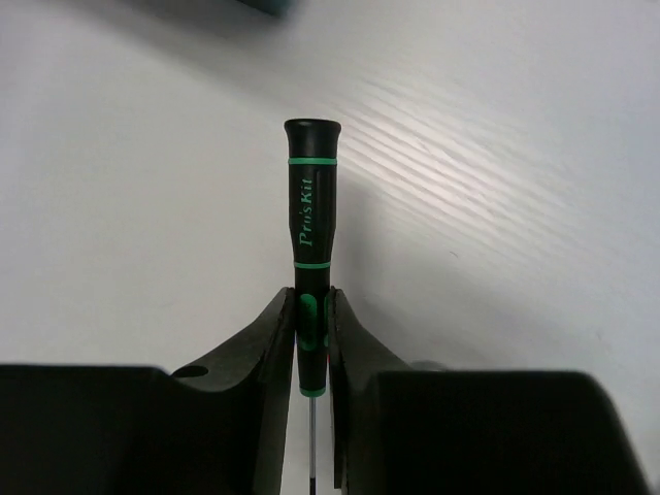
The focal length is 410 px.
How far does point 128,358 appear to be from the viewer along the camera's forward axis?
24.7 cm

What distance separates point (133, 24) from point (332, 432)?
0.868 ft

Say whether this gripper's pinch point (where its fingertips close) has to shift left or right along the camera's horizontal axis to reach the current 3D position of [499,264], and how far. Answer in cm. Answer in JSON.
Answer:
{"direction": "right", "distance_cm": 9.0}

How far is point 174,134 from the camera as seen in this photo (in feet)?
0.777

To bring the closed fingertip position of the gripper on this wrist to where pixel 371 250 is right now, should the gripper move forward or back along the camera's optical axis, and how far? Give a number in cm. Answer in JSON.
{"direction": "forward", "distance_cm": 6.3}

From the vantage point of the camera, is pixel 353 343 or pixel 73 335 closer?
pixel 353 343

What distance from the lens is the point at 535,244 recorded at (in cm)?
19.5

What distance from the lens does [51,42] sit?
0.835ft

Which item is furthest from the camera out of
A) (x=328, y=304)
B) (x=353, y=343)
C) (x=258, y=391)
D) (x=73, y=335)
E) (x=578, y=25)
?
(x=73, y=335)

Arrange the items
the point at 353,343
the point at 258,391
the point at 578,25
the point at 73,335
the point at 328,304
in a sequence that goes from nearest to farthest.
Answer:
the point at 258,391 → the point at 353,343 → the point at 328,304 → the point at 578,25 → the point at 73,335

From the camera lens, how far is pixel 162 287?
241 mm

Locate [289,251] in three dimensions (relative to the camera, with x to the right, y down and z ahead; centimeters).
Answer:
(-2.3, -0.1, 22.3)

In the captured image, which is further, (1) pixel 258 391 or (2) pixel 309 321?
(2) pixel 309 321

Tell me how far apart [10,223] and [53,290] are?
2.17 inches

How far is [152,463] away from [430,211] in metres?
0.187

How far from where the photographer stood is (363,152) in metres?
0.213

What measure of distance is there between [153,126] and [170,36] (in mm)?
53

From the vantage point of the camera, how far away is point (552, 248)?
19.4 centimetres

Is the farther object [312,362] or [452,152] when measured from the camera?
[452,152]

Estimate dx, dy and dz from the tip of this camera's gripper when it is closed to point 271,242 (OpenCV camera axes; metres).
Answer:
(-0.026, -0.023, 0.075)

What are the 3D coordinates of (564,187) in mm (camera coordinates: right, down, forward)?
(112, -32, 192)

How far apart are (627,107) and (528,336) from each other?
0.117m

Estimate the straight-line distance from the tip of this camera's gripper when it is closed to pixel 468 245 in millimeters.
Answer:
94

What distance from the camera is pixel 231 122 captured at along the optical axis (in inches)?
9.01

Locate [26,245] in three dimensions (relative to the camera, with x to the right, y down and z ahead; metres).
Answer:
(-0.200, -0.005, 0.262)

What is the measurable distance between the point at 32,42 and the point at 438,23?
25.4 cm

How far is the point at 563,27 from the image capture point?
7.52 inches
